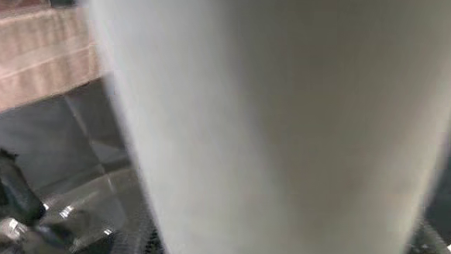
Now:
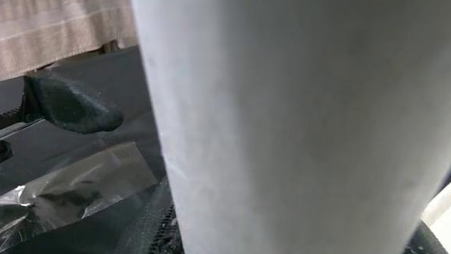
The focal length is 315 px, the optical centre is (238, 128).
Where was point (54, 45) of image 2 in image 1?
[82, 68]
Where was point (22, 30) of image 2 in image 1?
[52, 55]
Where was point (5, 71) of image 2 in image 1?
[39, 95]
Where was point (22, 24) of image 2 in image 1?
[52, 50]
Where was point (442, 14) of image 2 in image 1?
out of view
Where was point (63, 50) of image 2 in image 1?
[90, 73]
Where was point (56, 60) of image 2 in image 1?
[84, 83]
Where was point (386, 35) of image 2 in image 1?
out of view
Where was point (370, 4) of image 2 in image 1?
out of view
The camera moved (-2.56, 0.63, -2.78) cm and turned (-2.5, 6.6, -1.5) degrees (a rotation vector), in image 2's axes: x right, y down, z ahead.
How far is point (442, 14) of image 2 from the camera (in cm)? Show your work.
In image 1: out of view, so can't triangulate
Estimated depth ≈ 3.5 cm
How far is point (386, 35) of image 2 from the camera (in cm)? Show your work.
In image 1: out of view, so can't triangulate
Estimated depth ≈ 3.6 cm
